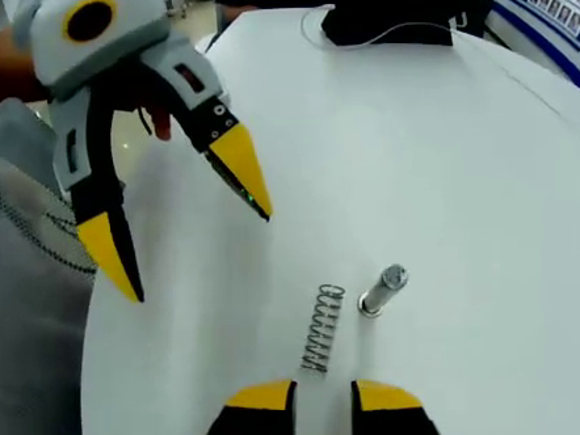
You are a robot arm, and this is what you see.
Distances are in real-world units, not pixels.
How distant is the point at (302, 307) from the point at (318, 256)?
The actual distance between the point at (318, 256) and the point at (302, 307) is close to 3.6 centimeters.
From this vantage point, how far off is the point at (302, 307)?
The range from the camera to the point at (302, 307) is 16.5 centimeters.
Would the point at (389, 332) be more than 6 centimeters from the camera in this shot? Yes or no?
Yes
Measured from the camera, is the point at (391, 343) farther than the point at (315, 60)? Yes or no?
No
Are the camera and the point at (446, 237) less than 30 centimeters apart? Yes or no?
Yes
